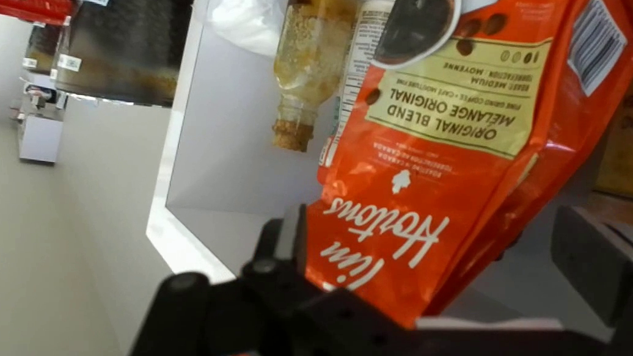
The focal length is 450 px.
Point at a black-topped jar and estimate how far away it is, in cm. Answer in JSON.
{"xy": [121, 46], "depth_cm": 43.2}
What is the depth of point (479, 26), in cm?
20.5
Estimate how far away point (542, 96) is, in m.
0.18
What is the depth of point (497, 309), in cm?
33.8
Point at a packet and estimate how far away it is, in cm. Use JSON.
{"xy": [512, 49], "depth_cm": 19.2}
